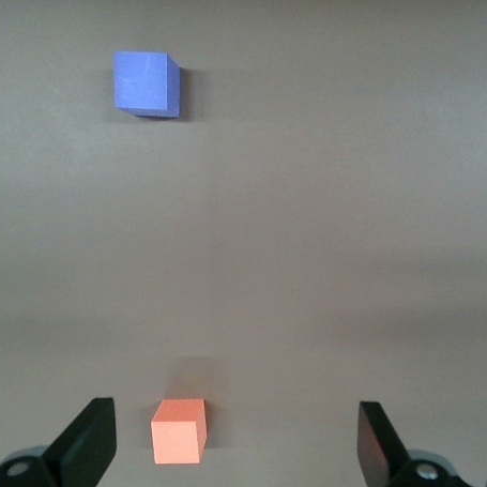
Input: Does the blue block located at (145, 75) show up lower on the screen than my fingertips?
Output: no
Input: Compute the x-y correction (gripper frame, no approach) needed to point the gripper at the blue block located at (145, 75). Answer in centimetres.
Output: 12.3 centimetres to the left, 22.8 centimetres up
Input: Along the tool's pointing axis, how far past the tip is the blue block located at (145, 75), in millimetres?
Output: around 324 millimetres
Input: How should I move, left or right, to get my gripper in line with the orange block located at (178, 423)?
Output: left
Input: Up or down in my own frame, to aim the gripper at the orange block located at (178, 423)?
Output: down
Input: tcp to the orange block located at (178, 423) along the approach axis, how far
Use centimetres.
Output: around 36.0 centimetres
